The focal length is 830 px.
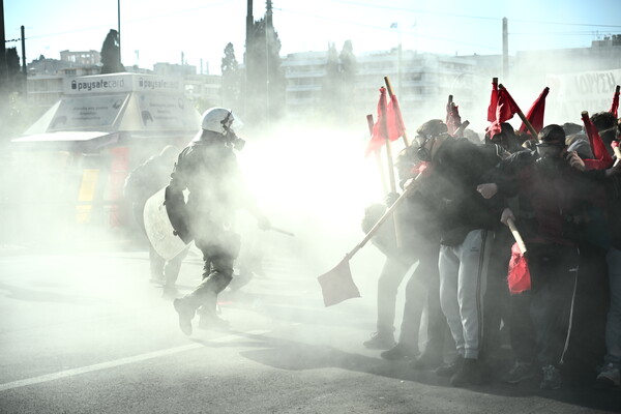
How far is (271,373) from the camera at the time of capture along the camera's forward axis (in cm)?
559

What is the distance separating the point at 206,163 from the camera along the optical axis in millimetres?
6973

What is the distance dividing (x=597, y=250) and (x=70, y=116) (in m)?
14.8

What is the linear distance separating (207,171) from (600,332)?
3.36m

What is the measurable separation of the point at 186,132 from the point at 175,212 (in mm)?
11286

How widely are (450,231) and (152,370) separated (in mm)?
2237

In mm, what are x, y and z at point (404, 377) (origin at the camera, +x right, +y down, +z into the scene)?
(616, 1120, 5461)

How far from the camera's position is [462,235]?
5379 mm

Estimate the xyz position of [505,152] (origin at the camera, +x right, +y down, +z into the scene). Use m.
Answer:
(1.37, -0.38, 5.83)

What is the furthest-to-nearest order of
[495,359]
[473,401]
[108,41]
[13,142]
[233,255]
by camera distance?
1. [108,41]
2. [13,142]
3. [233,255]
4. [495,359]
5. [473,401]

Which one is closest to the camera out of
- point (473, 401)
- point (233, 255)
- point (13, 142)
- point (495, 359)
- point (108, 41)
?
point (473, 401)

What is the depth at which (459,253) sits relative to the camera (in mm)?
5426

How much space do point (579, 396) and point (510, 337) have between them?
764 millimetres

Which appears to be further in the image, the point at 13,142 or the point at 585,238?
the point at 13,142

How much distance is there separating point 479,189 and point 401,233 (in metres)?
0.96

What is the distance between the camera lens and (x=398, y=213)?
6.02m

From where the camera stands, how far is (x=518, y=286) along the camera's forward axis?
5164 mm

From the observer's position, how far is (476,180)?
539 centimetres

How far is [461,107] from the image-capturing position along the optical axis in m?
40.9

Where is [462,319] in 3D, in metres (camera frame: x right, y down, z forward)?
(0.99, 0.73, 5.43)

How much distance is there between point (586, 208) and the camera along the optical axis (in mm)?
5375

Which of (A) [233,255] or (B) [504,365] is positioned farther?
(A) [233,255]
